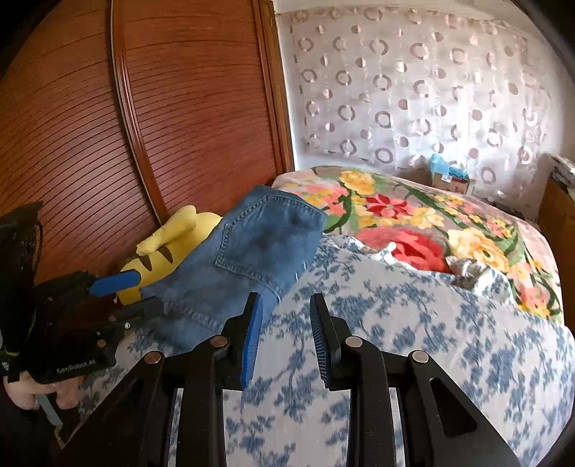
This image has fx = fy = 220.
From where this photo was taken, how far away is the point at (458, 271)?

Roughly 55.0 cm.

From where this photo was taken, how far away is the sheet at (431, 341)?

Roughly 19.9 cm.

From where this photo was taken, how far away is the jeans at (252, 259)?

Roughly 27.4 cm.

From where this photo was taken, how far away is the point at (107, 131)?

Roughly 40.1 cm.

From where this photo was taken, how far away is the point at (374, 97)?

Roughly 135.6 cm.

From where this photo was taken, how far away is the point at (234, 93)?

Roughly 74.3 cm.

